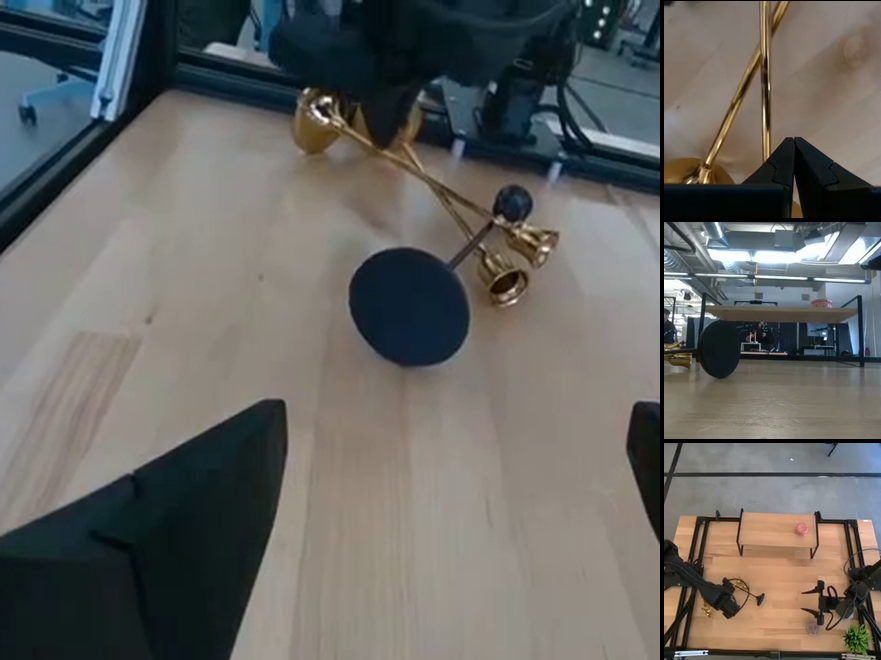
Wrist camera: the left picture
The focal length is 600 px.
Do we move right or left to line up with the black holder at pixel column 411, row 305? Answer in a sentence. The lateral correction needed for the black holder at pixel column 411, row 305 is to the left.
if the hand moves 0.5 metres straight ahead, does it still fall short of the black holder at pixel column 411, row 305 no
